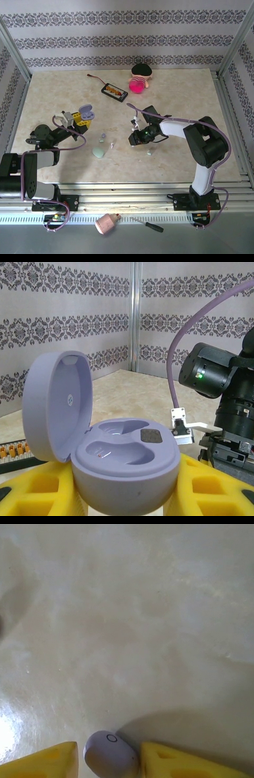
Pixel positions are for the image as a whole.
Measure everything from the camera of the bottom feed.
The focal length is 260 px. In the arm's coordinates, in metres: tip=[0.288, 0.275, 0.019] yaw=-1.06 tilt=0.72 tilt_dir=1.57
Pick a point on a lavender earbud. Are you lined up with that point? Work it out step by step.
Lavender earbud: at (110, 759)
Spot straight below the gripper: (109, 754)
Gap right in the image ≈ 0.003 m
Gap up in the image ≈ 0.001 m
Image right, in the arm's axes = (cos(yaw), sin(yaw)) = (cos(-1.06), sin(-1.06)) = (0.489, -0.872)
Image up, in the arm's axes = (-sin(yaw), cos(yaw)) = (0.872, 0.489)
Move = gap right × image right + gap up × image up = 0.003 × (0.489, -0.872) + 0.001 × (0.872, 0.489) = (0.002, -0.002) m
Target = tip + move = (0.288, 0.275) + (0.002, -0.002) = (0.290, 0.273) m
Distance to move = √(0.002² + (-0.002)²) = 0.003 m
Lined up (within 0.02 m)? 0.003 < 0.02, so yes
